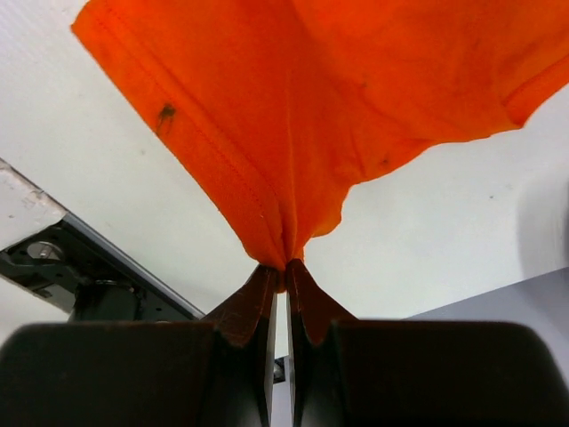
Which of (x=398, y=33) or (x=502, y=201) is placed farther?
(x=502, y=201)

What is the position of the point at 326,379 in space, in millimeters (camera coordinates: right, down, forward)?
(5, 20, 42)

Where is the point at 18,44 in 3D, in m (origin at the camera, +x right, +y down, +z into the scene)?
(-0.157, -0.100, 0.207)

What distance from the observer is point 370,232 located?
346 mm

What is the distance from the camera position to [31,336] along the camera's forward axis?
0.108 feet

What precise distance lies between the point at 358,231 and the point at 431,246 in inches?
3.49

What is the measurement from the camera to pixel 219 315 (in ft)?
0.269

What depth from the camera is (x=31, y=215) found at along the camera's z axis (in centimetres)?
29.2

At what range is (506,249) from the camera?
1.254ft

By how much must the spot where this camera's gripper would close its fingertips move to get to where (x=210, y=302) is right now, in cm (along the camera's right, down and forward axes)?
(-8.3, 8.5, 26.1)

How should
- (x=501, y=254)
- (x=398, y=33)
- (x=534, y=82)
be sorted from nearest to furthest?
(x=398, y=33) → (x=534, y=82) → (x=501, y=254)

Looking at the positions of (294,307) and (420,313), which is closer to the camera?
(294,307)

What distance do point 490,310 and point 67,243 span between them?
51.4cm

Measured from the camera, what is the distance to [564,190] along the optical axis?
1.069 ft

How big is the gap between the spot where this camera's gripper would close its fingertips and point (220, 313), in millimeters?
67

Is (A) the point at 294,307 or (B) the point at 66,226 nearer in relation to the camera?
(A) the point at 294,307

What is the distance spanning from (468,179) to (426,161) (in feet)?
0.164

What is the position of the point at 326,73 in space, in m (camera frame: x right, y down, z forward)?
(0.029, -0.090, 0.226)

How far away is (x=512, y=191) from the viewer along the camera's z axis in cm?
32.2

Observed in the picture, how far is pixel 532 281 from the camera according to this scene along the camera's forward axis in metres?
0.435

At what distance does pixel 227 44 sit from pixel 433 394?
15.9cm

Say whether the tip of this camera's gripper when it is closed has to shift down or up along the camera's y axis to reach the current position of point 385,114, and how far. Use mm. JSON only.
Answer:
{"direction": "up", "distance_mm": 90}

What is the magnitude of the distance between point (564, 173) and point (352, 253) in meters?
0.205

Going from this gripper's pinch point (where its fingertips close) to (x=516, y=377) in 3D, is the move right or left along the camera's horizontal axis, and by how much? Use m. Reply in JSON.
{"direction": "right", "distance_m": 0.020}

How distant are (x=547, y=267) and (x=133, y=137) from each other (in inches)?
18.44

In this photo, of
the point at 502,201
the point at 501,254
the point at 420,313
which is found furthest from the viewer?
the point at 420,313

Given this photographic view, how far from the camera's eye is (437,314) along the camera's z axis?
0.471 metres
